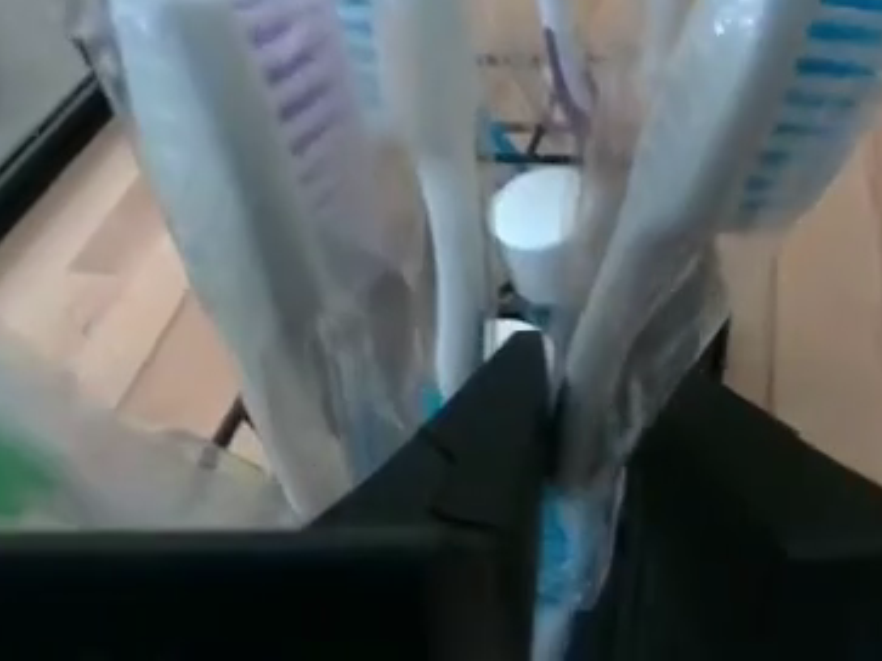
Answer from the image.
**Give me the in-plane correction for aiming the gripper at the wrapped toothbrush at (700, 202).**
10 millimetres right / 30 millimetres up

